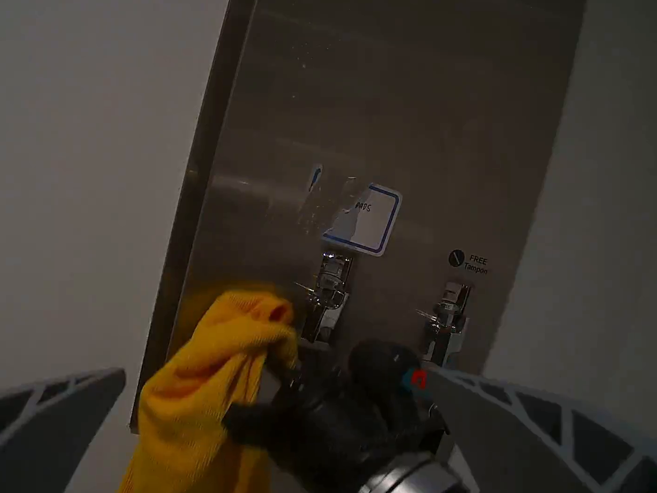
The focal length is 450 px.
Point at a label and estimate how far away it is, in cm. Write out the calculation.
Pixel: (360, 229)
Edge pixels: (351, 249), (374, 184)
Apparent size = sqrt((374 - 351)**2 + (249 - 184)**2) = 69 px
True size ~ 5.8 cm
Depth = focal length * true size / apparent size = 450 * 5.8 / 69 = 37.8 cm
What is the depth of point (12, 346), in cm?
39.9
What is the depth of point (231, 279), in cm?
37.6
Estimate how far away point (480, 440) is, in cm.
8.9
